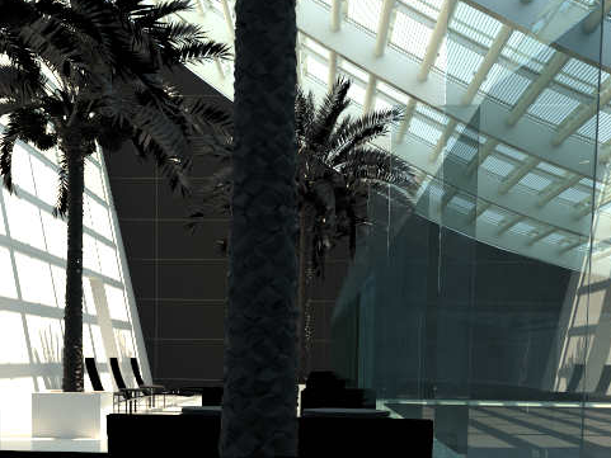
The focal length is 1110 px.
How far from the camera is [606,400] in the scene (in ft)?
11.6

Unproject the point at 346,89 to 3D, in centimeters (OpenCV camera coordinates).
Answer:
(77, -264, 2291)

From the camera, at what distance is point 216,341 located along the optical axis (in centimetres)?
3466

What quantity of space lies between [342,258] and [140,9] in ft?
78.1

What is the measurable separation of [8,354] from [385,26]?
8693 millimetres

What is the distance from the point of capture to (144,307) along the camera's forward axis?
34.8 meters

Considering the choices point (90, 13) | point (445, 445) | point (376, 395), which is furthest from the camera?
point (90, 13)

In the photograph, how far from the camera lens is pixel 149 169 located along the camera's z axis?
116 ft

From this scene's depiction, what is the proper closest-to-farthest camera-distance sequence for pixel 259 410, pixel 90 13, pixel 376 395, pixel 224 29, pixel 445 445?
pixel 445 445 → pixel 259 410 → pixel 376 395 → pixel 90 13 → pixel 224 29

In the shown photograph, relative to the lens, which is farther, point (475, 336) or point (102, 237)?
point (102, 237)

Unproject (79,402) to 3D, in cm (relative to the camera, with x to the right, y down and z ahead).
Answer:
(-321, 241, 1549)

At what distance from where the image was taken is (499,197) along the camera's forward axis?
3896 millimetres

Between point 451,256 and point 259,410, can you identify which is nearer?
point 451,256

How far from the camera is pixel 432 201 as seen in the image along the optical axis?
6.76 metres

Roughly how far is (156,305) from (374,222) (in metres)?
25.8

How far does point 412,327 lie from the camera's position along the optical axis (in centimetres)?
667

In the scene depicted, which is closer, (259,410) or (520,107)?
(520,107)

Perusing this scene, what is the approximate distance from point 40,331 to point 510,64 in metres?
18.7

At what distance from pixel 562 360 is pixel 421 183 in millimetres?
3029

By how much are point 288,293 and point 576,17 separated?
1.39 meters

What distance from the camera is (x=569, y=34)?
395 centimetres

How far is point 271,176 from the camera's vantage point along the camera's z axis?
4.40 metres

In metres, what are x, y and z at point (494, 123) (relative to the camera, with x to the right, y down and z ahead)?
(0.63, -0.34, 3.92)
